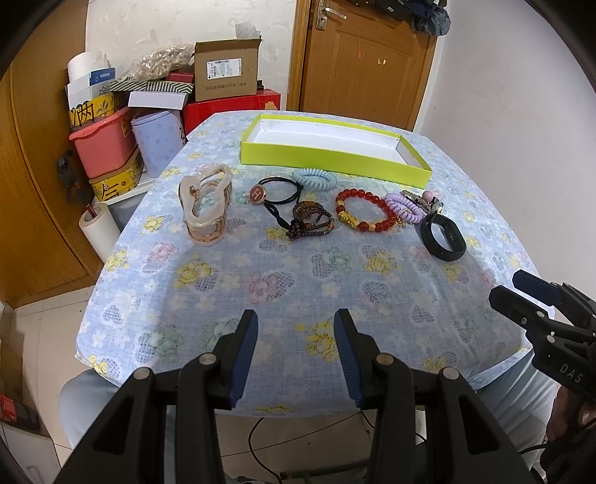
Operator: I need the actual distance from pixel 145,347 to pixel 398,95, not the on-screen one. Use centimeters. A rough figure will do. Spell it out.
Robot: one hundred fifty-six centimetres
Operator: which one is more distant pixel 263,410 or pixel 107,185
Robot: pixel 107,185
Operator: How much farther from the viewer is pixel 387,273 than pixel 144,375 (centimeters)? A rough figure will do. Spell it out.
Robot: thirteen centimetres
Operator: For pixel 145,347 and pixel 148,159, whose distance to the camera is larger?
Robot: pixel 148,159
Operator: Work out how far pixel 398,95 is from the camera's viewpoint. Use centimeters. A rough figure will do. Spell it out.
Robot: one hundred three centimetres
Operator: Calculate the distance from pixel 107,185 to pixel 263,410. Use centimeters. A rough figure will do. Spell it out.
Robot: eighty-nine centimetres
